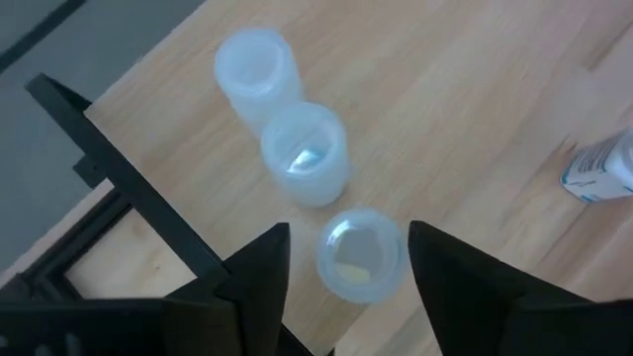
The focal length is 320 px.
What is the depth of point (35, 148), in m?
1.148
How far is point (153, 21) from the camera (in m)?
1.203
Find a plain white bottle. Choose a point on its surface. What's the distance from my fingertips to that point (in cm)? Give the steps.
Where the fingertips would meet: pixel (349, 237), depth ≈ 11.0 cm
Plain white bottle: pixel (258, 79), depth ≈ 12.3 cm
Ahead = object depth - fingertip depth = 12.3 - 11.0 = 1.3 cm
Right of the fingertips ≈ -3.4 cm
Down from the fingertips ≈ -5.8 cm
Straight-line distance = √(ahead² + right² + down²) = √(1.3² + (-3.4)² + (-5.8)²) = 6.8 cm
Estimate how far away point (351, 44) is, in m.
0.188
